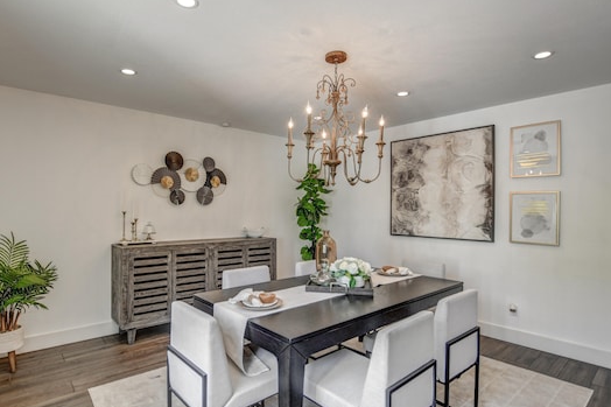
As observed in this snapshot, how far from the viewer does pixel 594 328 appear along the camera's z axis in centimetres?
329

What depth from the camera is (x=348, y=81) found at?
10.1ft

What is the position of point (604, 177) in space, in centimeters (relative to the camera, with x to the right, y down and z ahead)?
(276, -24, 324)

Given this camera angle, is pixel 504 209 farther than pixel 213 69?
Yes

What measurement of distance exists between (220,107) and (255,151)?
134 cm

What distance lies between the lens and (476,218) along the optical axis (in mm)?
4005

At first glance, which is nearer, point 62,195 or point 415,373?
point 415,373

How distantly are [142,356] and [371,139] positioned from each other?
3988mm

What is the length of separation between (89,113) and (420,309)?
384cm

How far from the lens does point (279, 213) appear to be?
5.45 metres

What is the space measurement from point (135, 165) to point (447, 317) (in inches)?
143

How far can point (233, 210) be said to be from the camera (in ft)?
16.1

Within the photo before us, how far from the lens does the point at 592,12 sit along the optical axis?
205 centimetres

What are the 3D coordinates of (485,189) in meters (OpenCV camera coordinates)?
(2.02, -0.16, 3.92)

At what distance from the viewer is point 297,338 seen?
169cm

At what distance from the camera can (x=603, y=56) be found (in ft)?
8.67

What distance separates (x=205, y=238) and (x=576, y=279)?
4.16 metres

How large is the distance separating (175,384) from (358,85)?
9.01 ft

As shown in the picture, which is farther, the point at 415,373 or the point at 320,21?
the point at 320,21

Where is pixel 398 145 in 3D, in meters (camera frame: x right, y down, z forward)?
(1.26, -0.79, 4.73)

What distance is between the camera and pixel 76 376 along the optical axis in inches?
113

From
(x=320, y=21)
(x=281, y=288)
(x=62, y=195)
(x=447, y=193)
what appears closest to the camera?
(x=320, y=21)

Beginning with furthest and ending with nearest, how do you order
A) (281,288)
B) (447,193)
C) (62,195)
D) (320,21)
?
(447,193) → (62,195) → (281,288) → (320,21)
